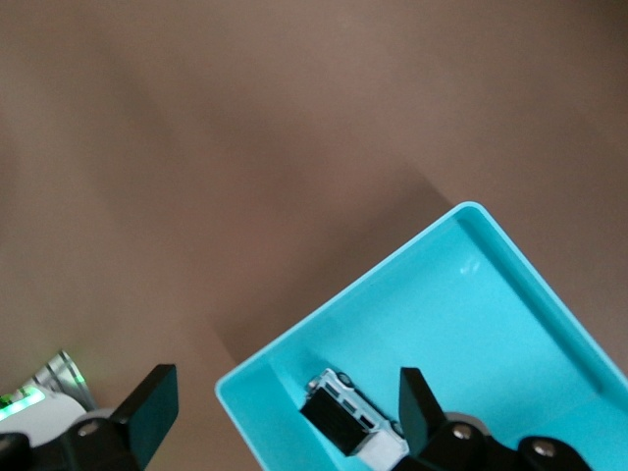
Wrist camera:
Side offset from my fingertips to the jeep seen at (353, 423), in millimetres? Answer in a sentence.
The arm's lateral step to align the jaws with the jeep seen at (353, 423) is 53 mm right.
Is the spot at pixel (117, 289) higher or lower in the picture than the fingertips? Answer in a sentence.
The spot at pixel (117, 289) is higher in the picture.
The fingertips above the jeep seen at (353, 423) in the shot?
Yes.
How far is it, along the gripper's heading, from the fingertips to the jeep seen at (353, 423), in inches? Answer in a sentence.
The approach depth from the fingertips to the jeep seen at (353, 423) is about 8.8 in.
